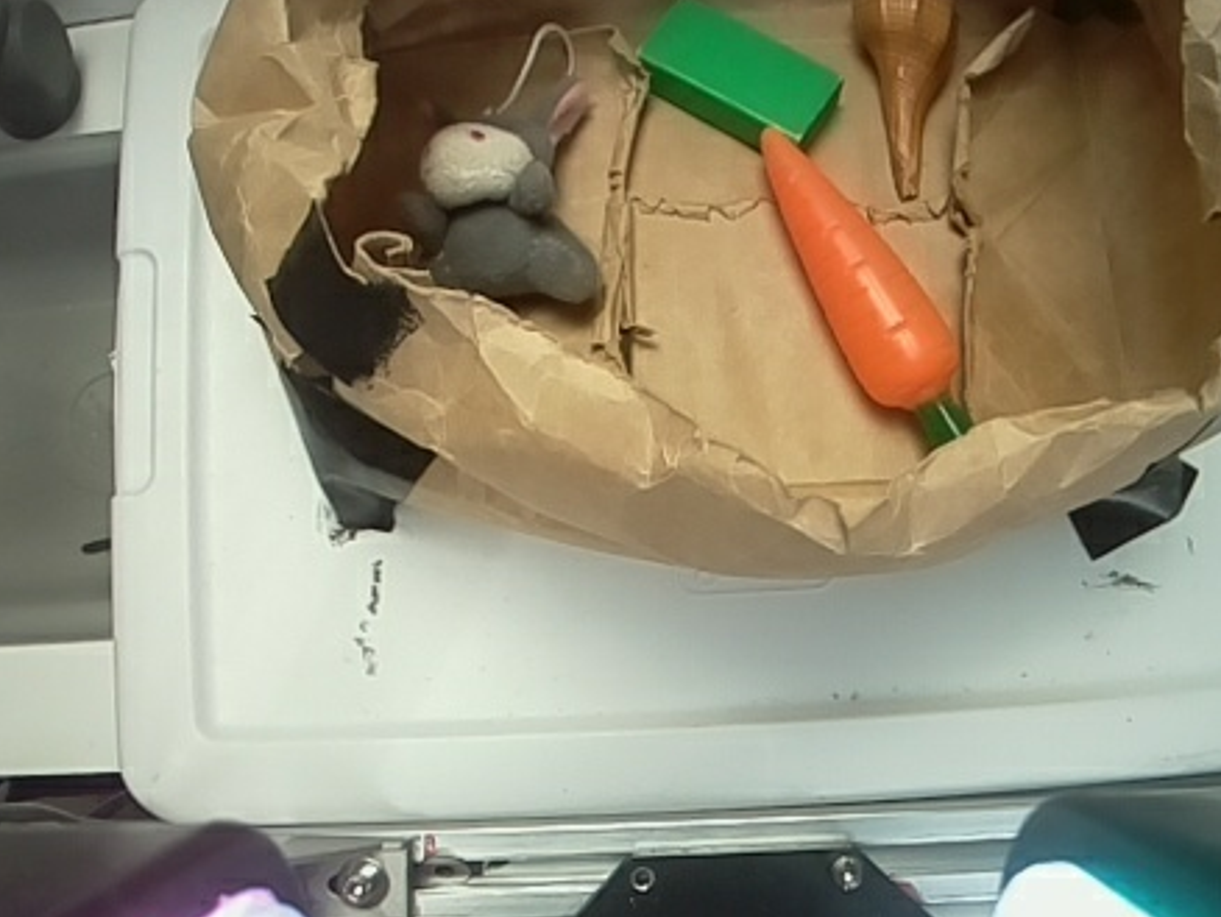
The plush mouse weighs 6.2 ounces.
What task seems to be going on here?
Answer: Picking or placing objects in a paper bag
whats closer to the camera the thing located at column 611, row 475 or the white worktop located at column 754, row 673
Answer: The thing located at column 611, row 475.
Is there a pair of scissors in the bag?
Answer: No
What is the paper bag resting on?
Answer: A white plastic surface
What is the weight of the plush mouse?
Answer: The plush mouse weighs 6.2 ounces.
